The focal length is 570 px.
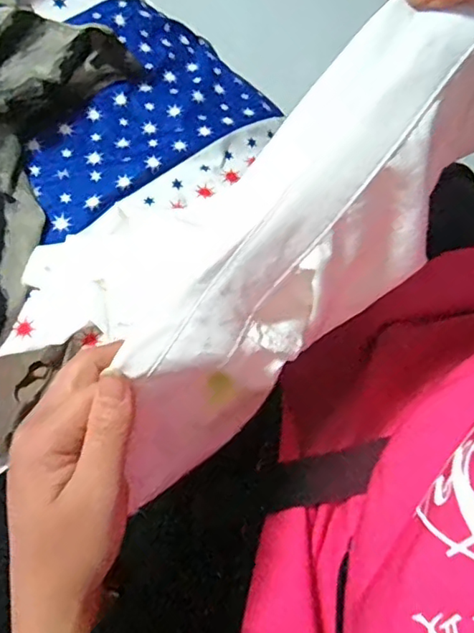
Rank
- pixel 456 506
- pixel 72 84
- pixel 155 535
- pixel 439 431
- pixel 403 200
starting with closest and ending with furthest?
1. pixel 456 506
2. pixel 403 200
3. pixel 439 431
4. pixel 155 535
5. pixel 72 84

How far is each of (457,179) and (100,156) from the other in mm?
399

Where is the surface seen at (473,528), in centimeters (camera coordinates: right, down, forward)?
(9.3, 8.2, 23.2)

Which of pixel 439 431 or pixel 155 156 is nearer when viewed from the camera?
pixel 439 431

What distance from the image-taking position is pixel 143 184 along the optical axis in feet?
1.933

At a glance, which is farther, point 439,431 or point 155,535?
point 155,535

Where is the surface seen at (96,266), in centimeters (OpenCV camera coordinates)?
(-13.3, -4.9, 53.7)

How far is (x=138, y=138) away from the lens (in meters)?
0.620

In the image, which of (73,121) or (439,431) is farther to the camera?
(73,121)

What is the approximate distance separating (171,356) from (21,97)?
40.5cm

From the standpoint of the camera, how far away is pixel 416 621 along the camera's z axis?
0.236 metres

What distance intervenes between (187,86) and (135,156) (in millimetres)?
134

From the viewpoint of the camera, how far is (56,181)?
582 mm

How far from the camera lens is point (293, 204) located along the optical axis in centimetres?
25.9

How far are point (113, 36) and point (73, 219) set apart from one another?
9.41 inches

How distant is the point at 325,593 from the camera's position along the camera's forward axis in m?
0.386

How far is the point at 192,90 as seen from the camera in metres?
0.666

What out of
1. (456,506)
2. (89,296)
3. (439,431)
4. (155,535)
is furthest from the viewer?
(89,296)

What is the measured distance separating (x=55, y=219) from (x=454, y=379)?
0.407m

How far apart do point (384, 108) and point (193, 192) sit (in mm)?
372

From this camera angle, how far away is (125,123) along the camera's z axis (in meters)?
0.628

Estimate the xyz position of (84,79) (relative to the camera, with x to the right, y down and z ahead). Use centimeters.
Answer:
(-16.8, -26.1, 60.1)

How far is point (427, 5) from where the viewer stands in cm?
23.8
